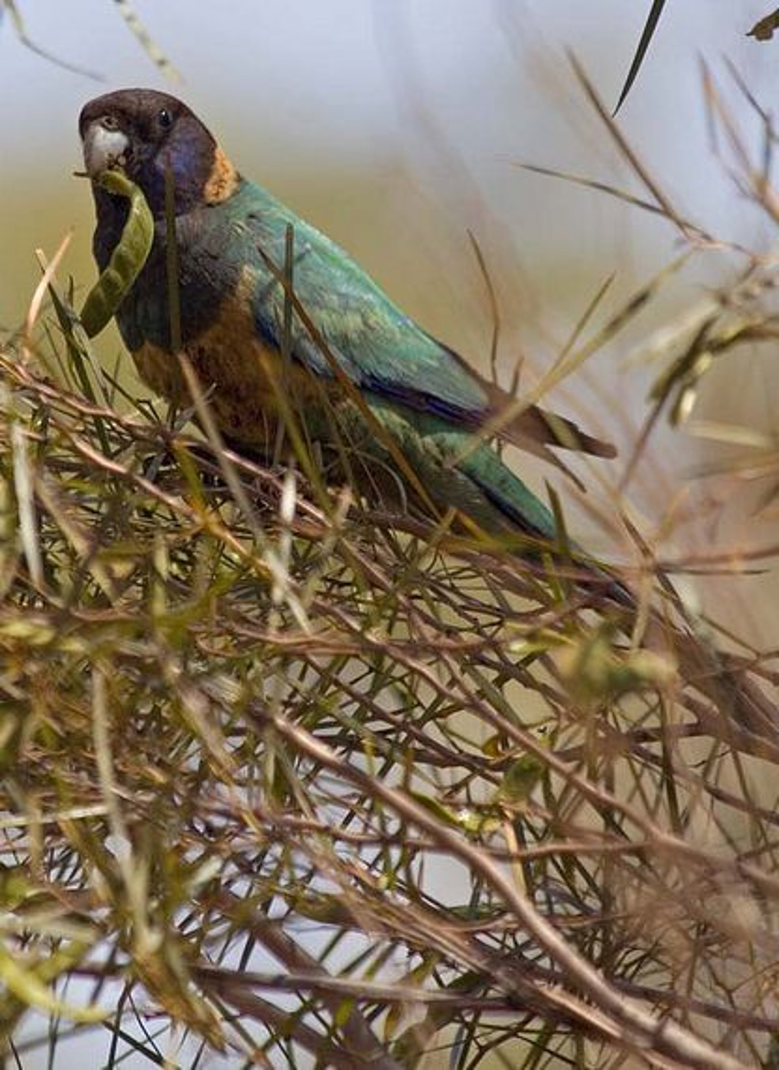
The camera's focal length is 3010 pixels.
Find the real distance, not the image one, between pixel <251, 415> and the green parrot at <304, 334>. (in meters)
Somewhere around 0.05 metres.
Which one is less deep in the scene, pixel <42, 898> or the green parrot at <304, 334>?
Pixel <42, 898>, I think.
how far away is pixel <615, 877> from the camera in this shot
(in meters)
The depth is 0.86 metres.
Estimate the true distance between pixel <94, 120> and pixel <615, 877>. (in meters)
Somewhere around 0.60 metres.
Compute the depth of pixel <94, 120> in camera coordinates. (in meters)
Looks like 1.35 metres.
